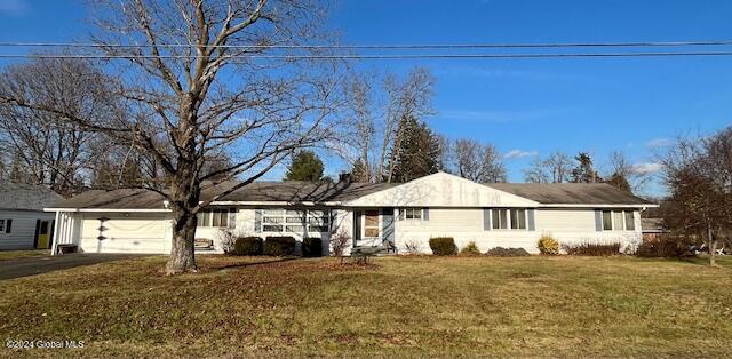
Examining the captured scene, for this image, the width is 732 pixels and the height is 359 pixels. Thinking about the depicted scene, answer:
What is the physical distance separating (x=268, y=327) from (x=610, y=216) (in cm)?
2054

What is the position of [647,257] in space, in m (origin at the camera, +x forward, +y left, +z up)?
(20.55, -12.26, -3.41)

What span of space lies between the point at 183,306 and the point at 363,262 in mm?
8052

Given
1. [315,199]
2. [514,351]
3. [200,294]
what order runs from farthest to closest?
[315,199] → [200,294] → [514,351]

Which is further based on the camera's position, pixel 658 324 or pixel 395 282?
pixel 395 282

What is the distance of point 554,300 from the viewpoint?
402 inches

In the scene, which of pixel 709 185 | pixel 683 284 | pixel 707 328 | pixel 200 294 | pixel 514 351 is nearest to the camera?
pixel 514 351

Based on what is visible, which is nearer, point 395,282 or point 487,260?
point 395,282

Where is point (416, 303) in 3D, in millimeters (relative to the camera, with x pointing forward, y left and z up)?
(9766, -1052, -2564)

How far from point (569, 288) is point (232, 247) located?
49.3 feet

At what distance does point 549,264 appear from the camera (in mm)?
16953

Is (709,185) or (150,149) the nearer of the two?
(150,149)

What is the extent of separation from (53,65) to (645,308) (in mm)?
22427

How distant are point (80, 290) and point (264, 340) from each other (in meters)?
5.76

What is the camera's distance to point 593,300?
10164mm

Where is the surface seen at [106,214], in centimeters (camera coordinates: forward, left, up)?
(2391, 1310, -176)

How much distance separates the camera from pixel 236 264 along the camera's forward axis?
52.9 feet

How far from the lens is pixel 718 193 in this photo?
17125 millimetres

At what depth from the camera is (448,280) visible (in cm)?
1241

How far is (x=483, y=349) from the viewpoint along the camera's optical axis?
7.13 metres

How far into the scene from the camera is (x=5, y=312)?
8656 mm

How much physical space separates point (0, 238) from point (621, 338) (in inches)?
1297

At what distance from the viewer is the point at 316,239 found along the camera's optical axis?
71.4 ft
